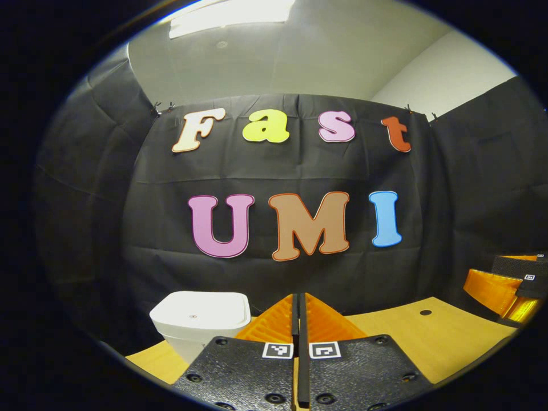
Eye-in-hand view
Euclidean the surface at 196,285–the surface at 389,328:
83 cm
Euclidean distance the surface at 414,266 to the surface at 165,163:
135 cm
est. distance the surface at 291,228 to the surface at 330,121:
61 cm
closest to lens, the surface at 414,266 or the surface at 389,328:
The surface at 389,328
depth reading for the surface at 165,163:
80 cm
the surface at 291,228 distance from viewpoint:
69 cm
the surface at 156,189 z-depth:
77 cm
